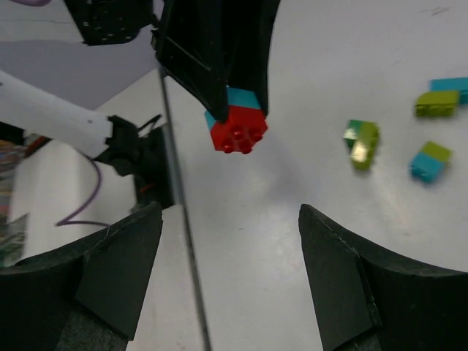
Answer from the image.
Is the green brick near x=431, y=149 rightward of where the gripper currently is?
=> Yes.
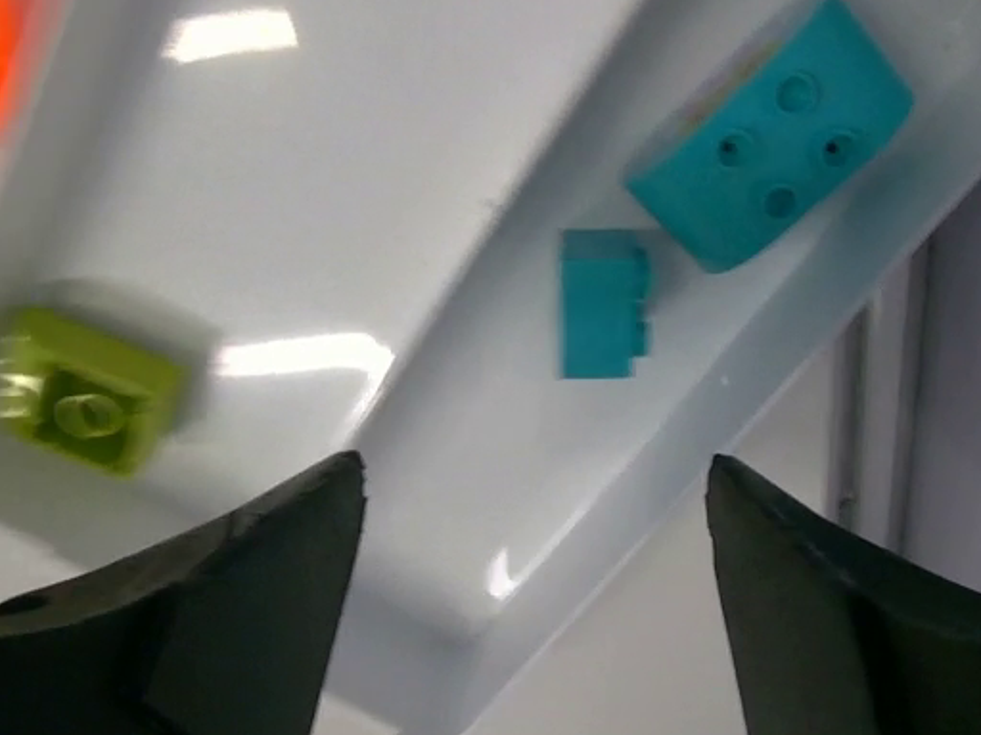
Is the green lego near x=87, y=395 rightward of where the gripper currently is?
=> No.
